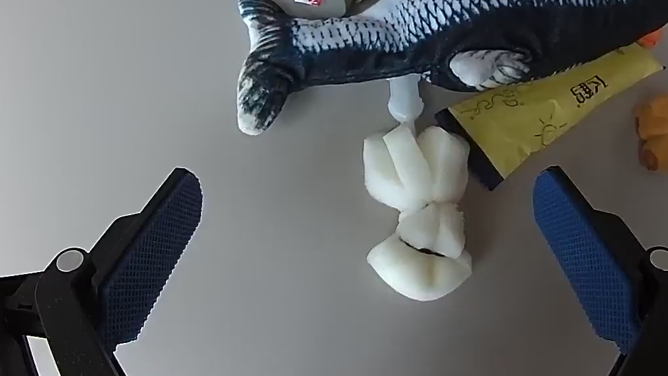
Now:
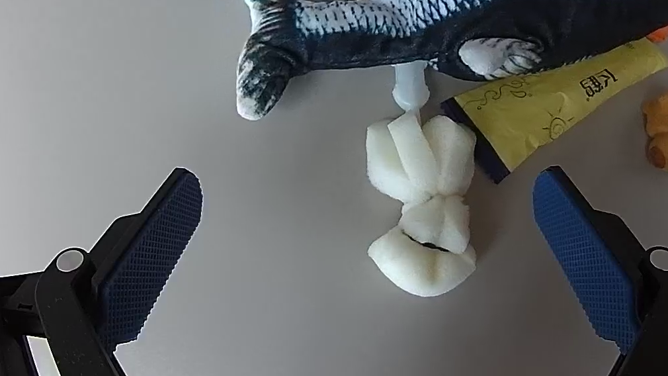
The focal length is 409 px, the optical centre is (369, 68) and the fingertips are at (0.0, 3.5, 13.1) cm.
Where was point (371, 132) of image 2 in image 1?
[367, 143]
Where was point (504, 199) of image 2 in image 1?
[499, 205]
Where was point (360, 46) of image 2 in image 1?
[355, 62]
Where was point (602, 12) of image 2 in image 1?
[590, 20]
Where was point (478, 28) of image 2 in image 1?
[468, 41]
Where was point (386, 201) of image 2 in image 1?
[383, 209]
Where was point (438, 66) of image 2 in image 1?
[431, 79]
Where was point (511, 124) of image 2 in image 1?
[504, 132]
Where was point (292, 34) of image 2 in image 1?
[290, 51]
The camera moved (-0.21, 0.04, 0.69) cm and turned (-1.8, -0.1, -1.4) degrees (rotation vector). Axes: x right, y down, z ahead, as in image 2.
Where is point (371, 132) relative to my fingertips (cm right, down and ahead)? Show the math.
Match in image 1: (367, 143)
Lens distortion: small
With the camera's turn undone = (367, 143) rotated by (1.8, 0.1, 1.4) degrees = (366, 130)
Disparity in x = 366 − 371 = -5 px, too small to triangulate
Depth by eye ≈ 16.7 cm
Right of the camera = (x − centre x) × depth / focal length = (371 − 369) × 16.7 / 409 = 0.1 cm
Down from the camera = (y − centre y) × depth / focal length = (132 − 68) × 16.7 / 409 = 2.6 cm
From the fingertips = (right, down, depth) − fingertips = (0.1, 2.6, 16.7) − (0.0, 3.5, 13.1) = (0.1, -0.9, 3.6) cm
Is that point where the fingertips would close? no
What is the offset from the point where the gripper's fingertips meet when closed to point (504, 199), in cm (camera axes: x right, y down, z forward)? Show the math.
Match in image 1: (499, 205)
Lens distortion: too large to triangulate
Depth by eye ≈ 17.3 cm
Right of the camera ≈ 6.2 cm
Down from the camera ≈ 6.0 cm
From the fingertips = (right, down, depth) − fingertips = (6.2, 6.0, 17.3) − (0.0, 3.5, 13.1) = (6.2, 2.5, 4.2) cm
Is that point where the fingertips would close? no
